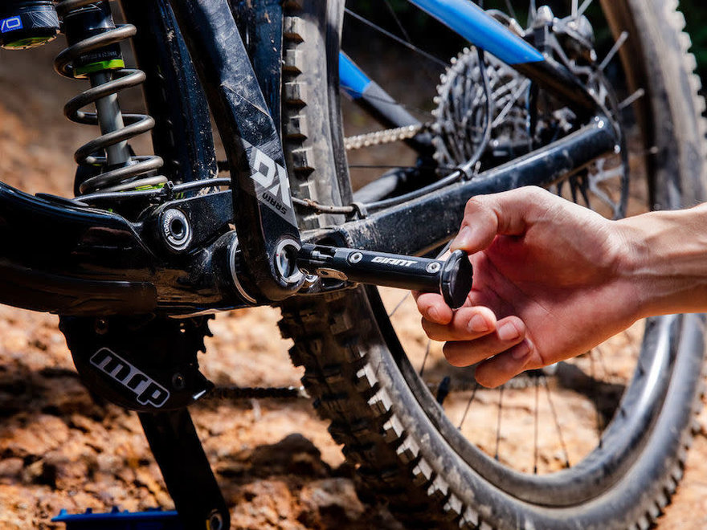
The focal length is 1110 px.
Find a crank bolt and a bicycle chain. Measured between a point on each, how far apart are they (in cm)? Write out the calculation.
Crank bolt: pixel (288, 262), depth ≈ 63.7 cm
Bicycle chain: pixel (383, 136), depth ≈ 89.9 cm
Gap across the image ≈ 12.0 cm
Depth gap = 89.9 - 63.7 = 26.2 cm
Straight-line distance = √(gap across the image² + depth gap²) = √(12.0² + 26.2²) = 28.8 cm
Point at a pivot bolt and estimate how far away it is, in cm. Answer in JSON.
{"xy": [175, 229], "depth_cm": 63.3}
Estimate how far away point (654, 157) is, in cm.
109.0
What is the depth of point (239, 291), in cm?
63.9
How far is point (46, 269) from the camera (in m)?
0.59
